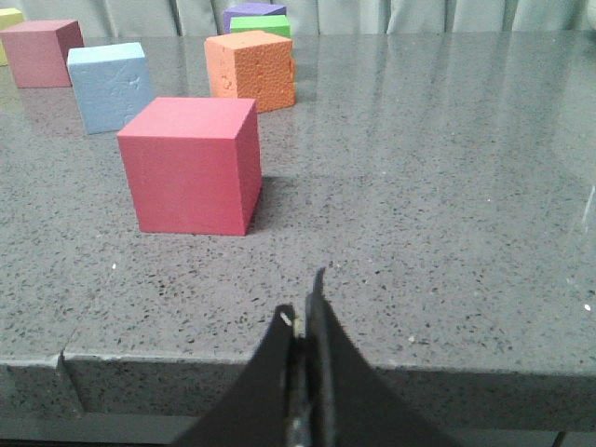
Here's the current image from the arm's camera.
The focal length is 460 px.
**Question:** relative position of the smoother block at (251, 62) wrt fingertips in gripper coords
[centimeters] Round it.
**Answer:** To get to the smoother block at (251, 62): 4 centimetres to the left, 5 centimetres up and 32 centimetres forward.

**Question:** Q: Based on the wrist camera image, which vertical direction must the end effector shift to point directly at the bumpy top block at (272, 23)?
**Answer:** Move up in the image.

**Question:** Robot, how far are your fingertips from the blue block at (110, 79) (centimeters)? Round it.
**Answer:** Estimated at 34 centimetres.

**Question:** how far left-right is the large red cube at (189, 149) relative to the hand
[centimeters] Round it.
**Answer:** About 6 centimetres to the left, I think.

**Question:** i need the depth for the large red cube at (189, 149)
[centimeters] Round it.
**Answer:** Approximately 23 centimetres.

**Question:** You're trying to reach the bumpy top block at (272, 23). Move left or right?
**Answer:** Left, judging by the image.

